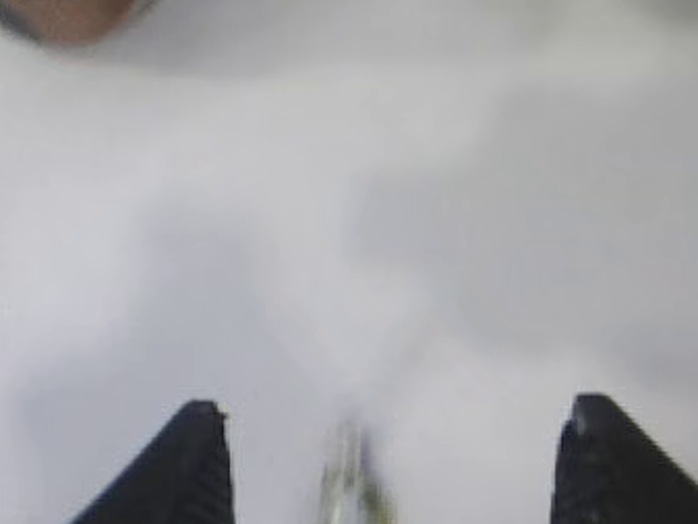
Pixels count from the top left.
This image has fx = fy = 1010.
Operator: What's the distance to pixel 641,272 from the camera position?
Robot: The estimated depth of pixel 641,272 from the camera is 237mm.
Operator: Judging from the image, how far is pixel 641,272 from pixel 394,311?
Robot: Pixel 641,272 and pixel 394,311 sit about 59mm from each other.
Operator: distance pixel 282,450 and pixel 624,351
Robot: Going straight from pixel 282,450 to pixel 624,351 covers 84mm.
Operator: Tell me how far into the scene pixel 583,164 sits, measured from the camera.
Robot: Pixel 583,164 lies at roughly 245mm from the camera.
